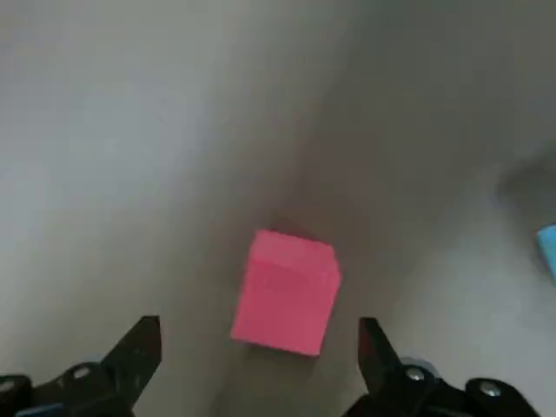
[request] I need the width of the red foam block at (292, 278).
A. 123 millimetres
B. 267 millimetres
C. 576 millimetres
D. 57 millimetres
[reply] D
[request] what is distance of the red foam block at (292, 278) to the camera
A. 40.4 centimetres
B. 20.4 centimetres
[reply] B
